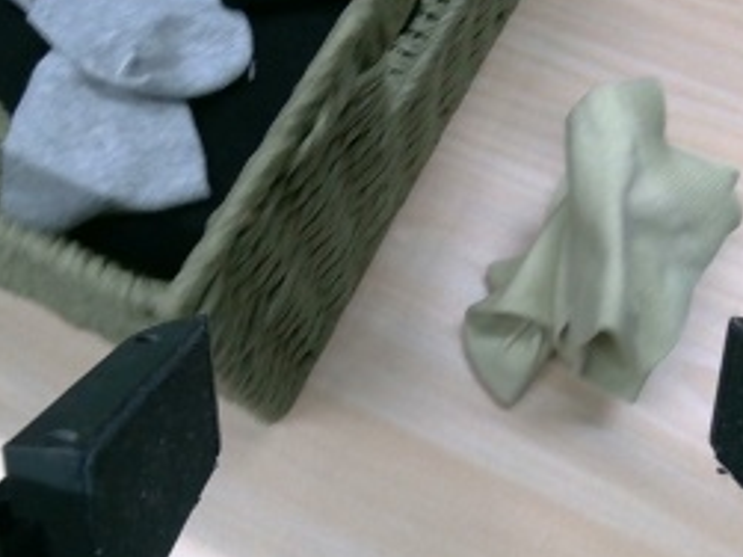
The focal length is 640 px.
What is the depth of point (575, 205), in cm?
21.5
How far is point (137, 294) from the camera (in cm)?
12.9
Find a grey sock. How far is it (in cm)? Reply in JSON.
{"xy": [128, 10], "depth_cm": 26.0}
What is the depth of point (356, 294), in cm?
25.1
